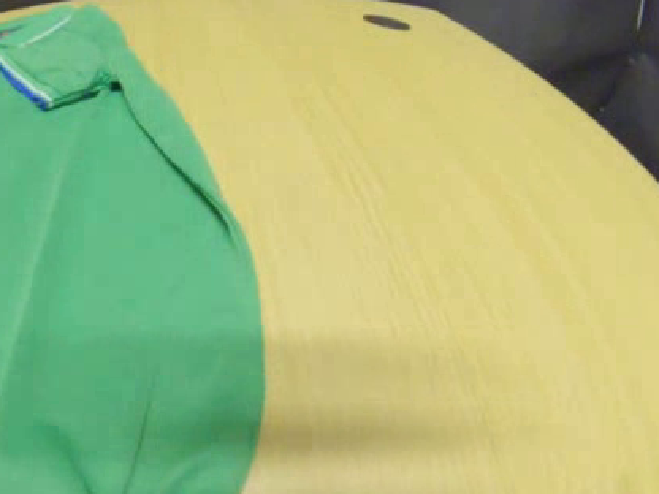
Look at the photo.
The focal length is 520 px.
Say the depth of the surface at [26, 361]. Looks like 153 millimeters.
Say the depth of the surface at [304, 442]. Looks like 158 millimeters.
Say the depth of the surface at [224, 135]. Looks like 288 millimeters.
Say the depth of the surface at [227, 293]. Looks like 197 millimeters.
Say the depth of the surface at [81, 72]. Looks like 322 millimeters.
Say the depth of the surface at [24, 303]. Looks like 172 millimeters.
